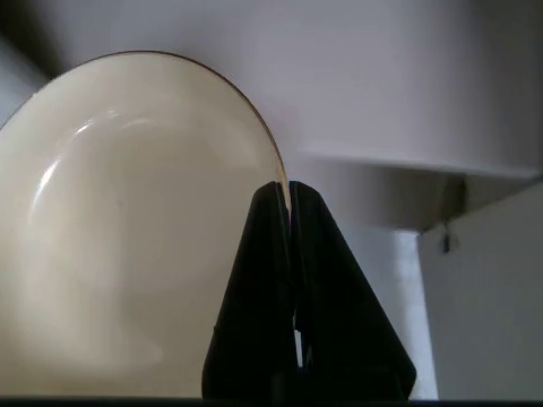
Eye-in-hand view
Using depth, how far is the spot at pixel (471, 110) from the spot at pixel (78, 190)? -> 34.6 cm
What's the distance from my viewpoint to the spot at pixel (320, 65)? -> 38.4 cm
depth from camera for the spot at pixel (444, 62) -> 36.4 cm
